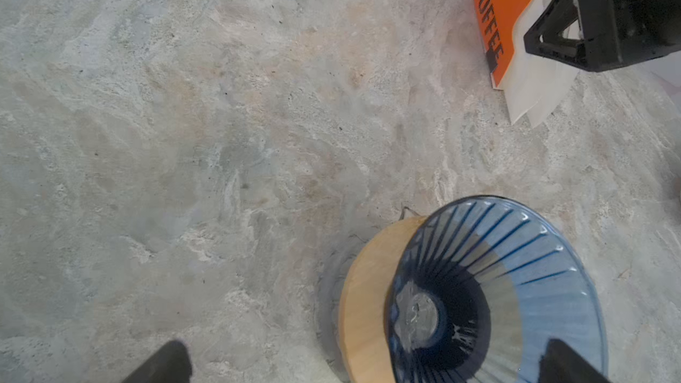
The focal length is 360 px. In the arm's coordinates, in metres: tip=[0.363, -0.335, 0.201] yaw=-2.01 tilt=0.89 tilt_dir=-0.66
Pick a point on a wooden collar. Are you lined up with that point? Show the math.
Wooden collar: pixel (364, 313)
Going straight down, the gripper lands at: (292, 328)
Error right in the image: about 0.023 m
Error up in the image: about 0.010 m
Image right, in the arm's axes = (cos(yaw), sin(yaw)) = (cos(-2.01), sin(-2.01)) = (-0.425, -0.905)
Image up, in the arm's axes = (-sin(yaw), cos(yaw)) = (0.905, -0.425)
Move = error right * image right + error up * image up = 0.023 * (-0.425, -0.905) + 0.010 * (0.905, -0.425) = (-0.001, -0.025) m
Goal = tip + move = (0.363, -0.335) + (-0.001, -0.025) = (0.362, -0.360) m
Distance to move = sqrt((-0.001)^2 + (-0.025)^2) = 0.025 m
Lined up (within 0.02 m)? 0.025 >= 0.02, so no
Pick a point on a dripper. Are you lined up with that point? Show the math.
Dripper: pixel (495, 313)
Going straight down, the gripper lands at: (292, 328)
Error right in the image: about 0.092 m
Error up in the image: about 0.009 m
Image right, in the arm's axes = (cos(yaw), sin(yaw)) = (cos(-2.01), sin(-2.01)) = (-0.425, -0.905)
Image up, in the arm's axes = (-sin(yaw), cos(yaw)) = (0.905, -0.425)
Move = error right * image right + error up * image up = 0.092 * (-0.425, -0.905) + 0.009 * (0.905, -0.425) = (-0.031, -0.087) m
Goal = tip + move = (0.363, -0.335) + (-0.031, -0.087) = (0.332, -0.422) m
Distance to move = sqrt((-0.031)^2 + (-0.087)^2) = 0.092 m
Lined up (within 0.02 m)? 0.092 >= 0.02, so no
